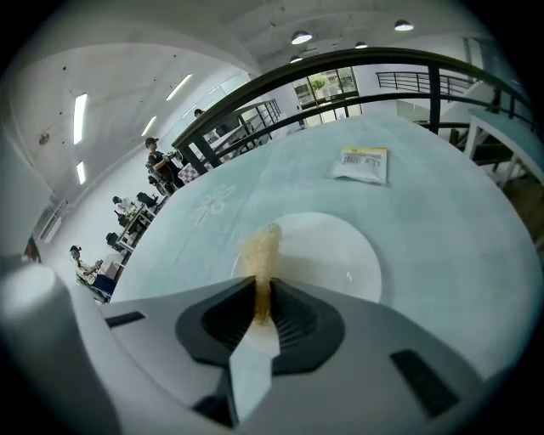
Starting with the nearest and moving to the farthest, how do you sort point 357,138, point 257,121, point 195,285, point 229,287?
point 229,287 < point 195,285 < point 357,138 < point 257,121

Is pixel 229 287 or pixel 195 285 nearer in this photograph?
pixel 229 287

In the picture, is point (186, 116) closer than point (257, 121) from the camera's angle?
No

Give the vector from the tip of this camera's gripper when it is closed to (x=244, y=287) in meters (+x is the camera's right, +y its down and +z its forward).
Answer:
(-0.009, -0.002, -0.021)

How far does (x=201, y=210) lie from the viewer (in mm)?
341

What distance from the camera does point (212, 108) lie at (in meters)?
0.50

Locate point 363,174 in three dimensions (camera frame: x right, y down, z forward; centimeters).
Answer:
(14.6, -6.3, 16.2)

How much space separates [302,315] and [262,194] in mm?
220

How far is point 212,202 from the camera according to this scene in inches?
13.31

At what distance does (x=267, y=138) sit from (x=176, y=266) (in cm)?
300.7

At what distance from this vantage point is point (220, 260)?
0.629ft

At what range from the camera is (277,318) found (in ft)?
0.29

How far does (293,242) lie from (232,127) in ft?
10.19

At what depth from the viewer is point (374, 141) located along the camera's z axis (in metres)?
0.20

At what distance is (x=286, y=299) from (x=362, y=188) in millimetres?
172

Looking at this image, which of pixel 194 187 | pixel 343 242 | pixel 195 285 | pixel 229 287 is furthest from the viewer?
pixel 194 187

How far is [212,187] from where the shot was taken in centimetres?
42.4

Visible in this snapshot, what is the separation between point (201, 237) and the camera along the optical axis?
25.6 centimetres

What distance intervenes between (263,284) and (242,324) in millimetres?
37

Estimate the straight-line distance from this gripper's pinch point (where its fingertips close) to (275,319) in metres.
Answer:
0.04

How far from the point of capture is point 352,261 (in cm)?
10.5

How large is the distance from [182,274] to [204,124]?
72.3 cm

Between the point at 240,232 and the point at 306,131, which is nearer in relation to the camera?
the point at 240,232

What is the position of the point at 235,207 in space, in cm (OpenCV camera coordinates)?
(-6.6, -1.8, 26.8)

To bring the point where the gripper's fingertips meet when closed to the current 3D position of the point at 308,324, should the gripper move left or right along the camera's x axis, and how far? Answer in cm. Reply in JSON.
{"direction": "right", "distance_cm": 3.0}

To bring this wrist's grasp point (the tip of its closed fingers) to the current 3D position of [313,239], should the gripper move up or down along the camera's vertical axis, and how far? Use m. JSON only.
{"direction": "up", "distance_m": 0.027}

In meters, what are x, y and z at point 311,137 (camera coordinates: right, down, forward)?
(0.134, -0.235, 0.334)
